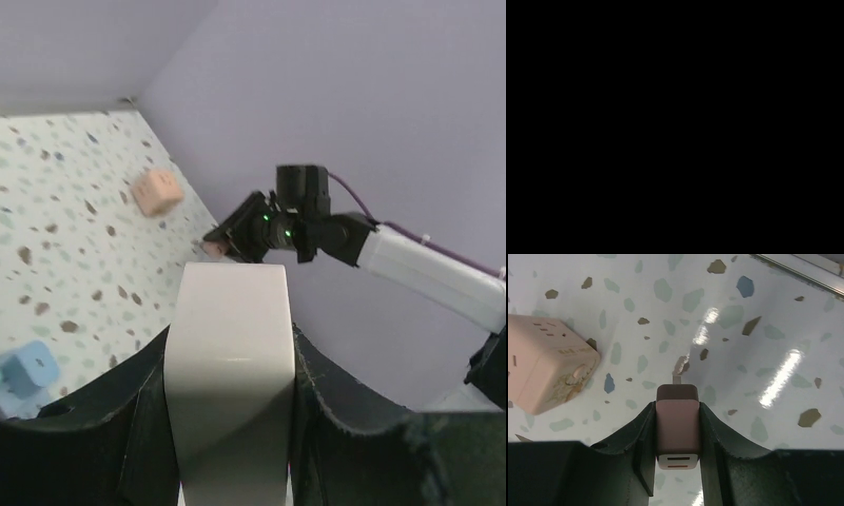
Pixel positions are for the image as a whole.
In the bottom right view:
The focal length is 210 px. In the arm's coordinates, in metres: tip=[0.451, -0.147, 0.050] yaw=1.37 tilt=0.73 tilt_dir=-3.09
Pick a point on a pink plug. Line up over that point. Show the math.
Pink plug: at (676, 433)
Going straight down, the gripper lands at: (678, 408)
Error right in the picture ≈ 0.007 m
Error up in the picture ≈ -0.006 m
Picture right, in the arm's axes = (cos(yaw), sin(yaw)) = (cos(1.37), sin(1.37)) = (0.199, 0.980)
Picture up, in the arm's axes = (-sin(yaw), cos(yaw)) = (-0.980, 0.199)
Move = error right * picture right + error up * picture up = 0.007 * (0.199, 0.980) + (-0.006) * (-0.980, 0.199) = (0.007, 0.006) m
New position = tip + move = (0.451, -0.147) + (0.007, 0.006) = (0.458, -0.141) m
Distance to move = sqrt(0.007^2 + 0.006^2) = 0.009 m
Lined up before the move (within 0.02 m)? 0.009 < 0.02, so yes
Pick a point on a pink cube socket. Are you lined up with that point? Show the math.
Pink cube socket: at (547, 366)
Going straight down, the gripper lands at: (678, 408)
Error right in the picture ≈ -0.086 m
Error up in the picture ≈ 0.030 m
Picture right, in the arm's axes = (cos(yaw), sin(yaw)) = (cos(1.37), sin(1.37)) = (0.199, 0.980)
Picture up, in the arm's axes = (-sin(yaw), cos(yaw)) = (-0.980, 0.199)
Move = error right * picture right + error up * picture up = -0.086 * (0.199, 0.980) + 0.030 * (-0.980, 0.199) = (-0.047, -0.078) m
New position = tip + move = (0.451, -0.147) + (-0.047, -0.078) = (0.404, -0.225) m
Distance to move = sqrt((-0.047)^2 + (-0.078)^2) = 0.091 m
Lined up (within 0.02 m)? 0.091 >= 0.02, so no
